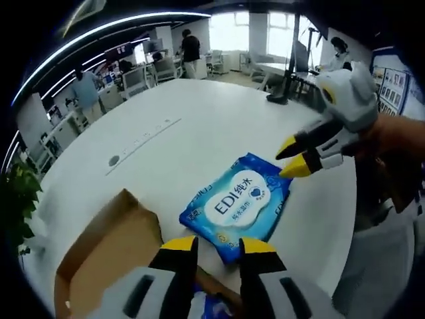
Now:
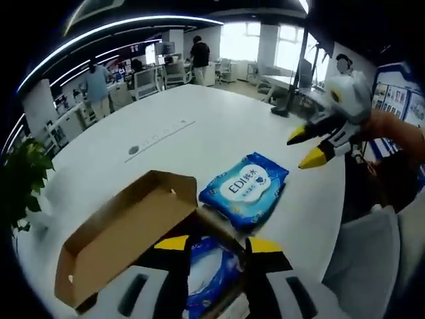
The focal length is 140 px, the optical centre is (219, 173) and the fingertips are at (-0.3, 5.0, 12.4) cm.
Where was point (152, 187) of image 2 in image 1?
[129, 207]
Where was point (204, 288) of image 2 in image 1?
out of view
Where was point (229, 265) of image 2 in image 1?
[215, 310]
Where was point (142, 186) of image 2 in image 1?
[118, 208]
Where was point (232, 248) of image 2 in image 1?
[216, 294]
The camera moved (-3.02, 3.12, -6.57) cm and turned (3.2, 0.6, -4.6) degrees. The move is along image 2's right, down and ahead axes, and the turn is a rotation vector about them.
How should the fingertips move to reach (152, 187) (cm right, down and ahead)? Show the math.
In image 1: (129, 207)
Lens distortion: too large to triangulate
Depth by eye ≈ 27.2 cm
Right of the camera ≈ -14.1 cm
Down from the camera ≈ 2.9 cm
Offset = (right, down, depth) - fingertips = (-14.1, 2.9, 27.2) - (-0.3, 5.0, 12.4) = (-13.8, -2.1, 14.8) cm
If I closed now, would that point be between the fingertips? no
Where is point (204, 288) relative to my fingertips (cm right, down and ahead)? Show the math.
In image 1: out of view, so can't triangulate
Depth by eye ≈ 13.2 cm
Right of the camera ≈ -1.9 cm
Down from the camera ≈ 14.4 cm
Offset = (right, down, depth) - fingertips = (-1.9, 14.4, 13.2) - (-0.3, 5.0, 12.4) = (-1.6, 9.4, 0.8) cm
If I closed now, would that point be between the fingertips? no
